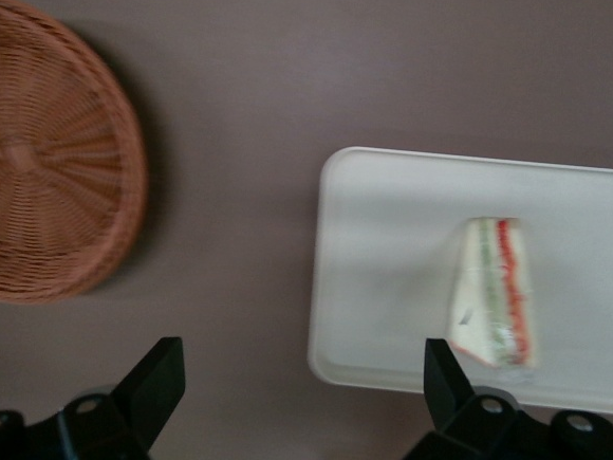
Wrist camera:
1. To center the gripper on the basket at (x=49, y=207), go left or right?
Left
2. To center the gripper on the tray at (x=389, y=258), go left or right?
Right
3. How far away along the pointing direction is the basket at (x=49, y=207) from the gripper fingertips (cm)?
Roughly 27.8 cm
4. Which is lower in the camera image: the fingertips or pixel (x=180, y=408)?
Pixel (x=180, y=408)
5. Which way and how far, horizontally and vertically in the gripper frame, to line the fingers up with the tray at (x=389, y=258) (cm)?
Right by 6.8 cm and down by 4.2 cm
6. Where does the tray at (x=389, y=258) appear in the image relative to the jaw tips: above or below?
Above
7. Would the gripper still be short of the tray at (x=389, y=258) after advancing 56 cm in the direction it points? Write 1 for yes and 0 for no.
0
